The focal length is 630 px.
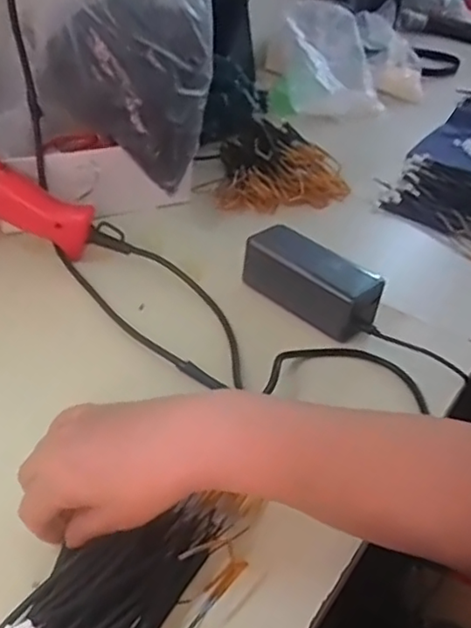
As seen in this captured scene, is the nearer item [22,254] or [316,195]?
[22,254]

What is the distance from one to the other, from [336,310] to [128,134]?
0.277 metres

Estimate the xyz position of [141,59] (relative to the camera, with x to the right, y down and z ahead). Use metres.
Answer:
(-0.090, -0.237, 0.624)

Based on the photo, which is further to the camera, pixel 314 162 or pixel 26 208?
pixel 314 162

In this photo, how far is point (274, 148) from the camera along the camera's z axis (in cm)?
82.7

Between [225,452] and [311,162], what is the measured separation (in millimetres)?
579

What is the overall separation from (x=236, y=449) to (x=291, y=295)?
29.8 cm

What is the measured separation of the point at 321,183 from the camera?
0.812 meters

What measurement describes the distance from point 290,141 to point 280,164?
1.95 inches

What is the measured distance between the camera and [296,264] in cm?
58.6

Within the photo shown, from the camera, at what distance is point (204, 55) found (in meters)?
0.673

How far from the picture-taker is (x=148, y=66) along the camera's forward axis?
62.6cm

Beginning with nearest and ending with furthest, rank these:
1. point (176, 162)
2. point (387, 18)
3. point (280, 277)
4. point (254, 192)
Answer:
point (280, 277)
point (176, 162)
point (254, 192)
point (387, 18)

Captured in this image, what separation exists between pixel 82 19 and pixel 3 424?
1.244 feet

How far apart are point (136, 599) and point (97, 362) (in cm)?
23.8

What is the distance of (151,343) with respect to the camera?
54.6cm

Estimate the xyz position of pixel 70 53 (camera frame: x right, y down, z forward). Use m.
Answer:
(-0.159, -0.247, 0.633)

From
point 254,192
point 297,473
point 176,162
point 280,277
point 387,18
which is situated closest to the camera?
point 297,473

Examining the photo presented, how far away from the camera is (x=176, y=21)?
641 millimetres

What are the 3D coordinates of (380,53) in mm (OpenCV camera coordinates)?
(256, -457, 1196)

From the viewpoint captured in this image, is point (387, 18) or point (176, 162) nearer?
point (176, 162)

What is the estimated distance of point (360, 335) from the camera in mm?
567

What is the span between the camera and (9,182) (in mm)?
594
